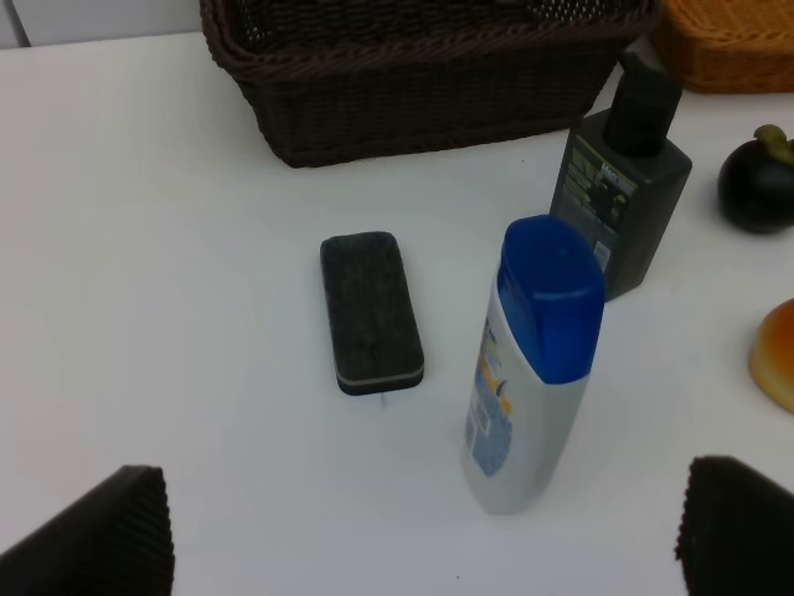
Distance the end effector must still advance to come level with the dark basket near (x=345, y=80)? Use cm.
36.9 cm
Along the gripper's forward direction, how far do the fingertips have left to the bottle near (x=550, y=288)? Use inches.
5.5 in
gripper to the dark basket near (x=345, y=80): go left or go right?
Left
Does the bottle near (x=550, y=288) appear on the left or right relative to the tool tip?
Right
